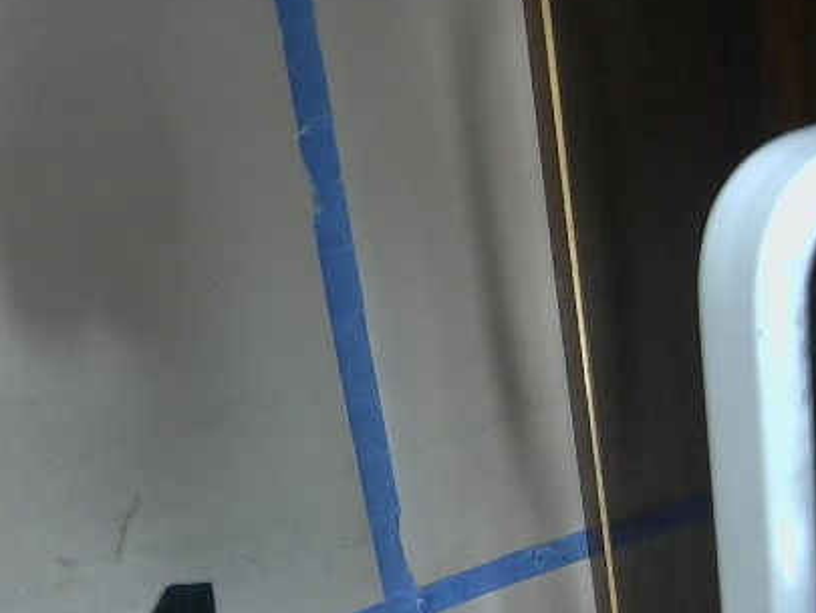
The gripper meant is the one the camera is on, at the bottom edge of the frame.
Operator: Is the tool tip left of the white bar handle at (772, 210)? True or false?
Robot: True.
